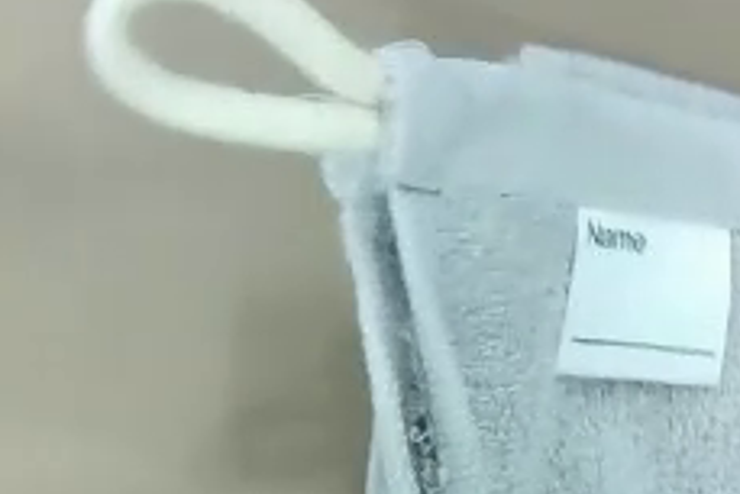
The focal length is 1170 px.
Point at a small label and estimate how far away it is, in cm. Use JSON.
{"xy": [647, 298], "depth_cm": 17.2}
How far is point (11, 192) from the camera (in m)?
0.20
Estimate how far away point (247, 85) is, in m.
0.20
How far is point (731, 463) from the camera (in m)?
0.18
